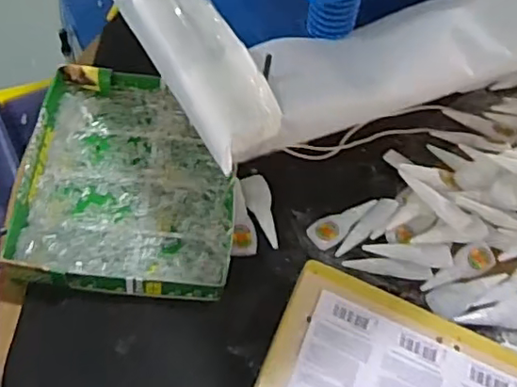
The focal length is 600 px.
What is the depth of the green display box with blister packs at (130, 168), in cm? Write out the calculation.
Edge pixels: (117, 72), (117, 295)
Actual span ~ 23.9 cm
Span in the image = 295 - 72 = 223 px
Distance = focal length * actual span / span in the image = 600 * 23.9 / 223 = 64.3 cm
